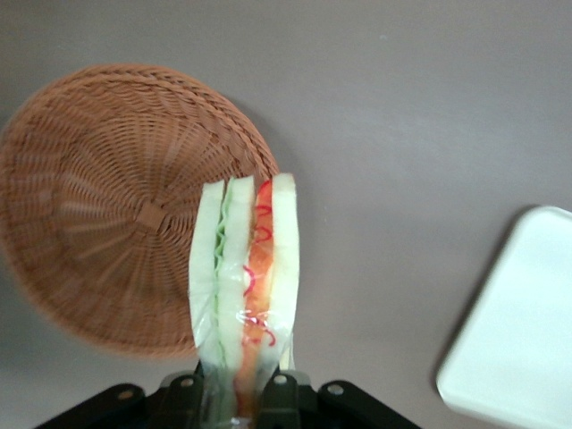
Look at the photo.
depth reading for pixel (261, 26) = 13.6 in
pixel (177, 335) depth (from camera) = 14.6 in
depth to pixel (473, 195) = 14.9 in
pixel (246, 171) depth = 13.7 in
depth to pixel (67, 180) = 14.2 in
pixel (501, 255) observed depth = 15.4 in
